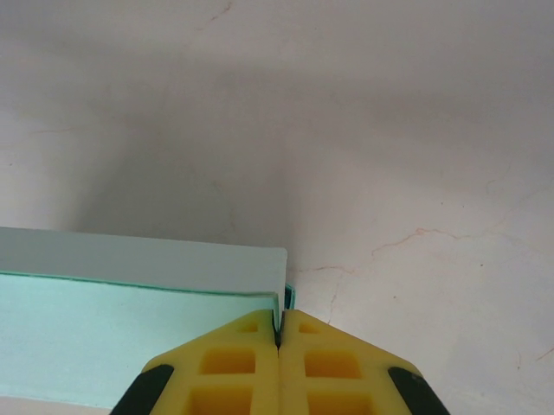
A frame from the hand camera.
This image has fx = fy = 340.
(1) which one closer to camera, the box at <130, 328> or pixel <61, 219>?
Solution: the box at <130, 328>
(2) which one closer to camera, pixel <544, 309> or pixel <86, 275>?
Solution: pixel <86, 275>
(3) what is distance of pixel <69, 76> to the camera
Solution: 197 mm
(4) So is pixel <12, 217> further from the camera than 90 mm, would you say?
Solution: yes
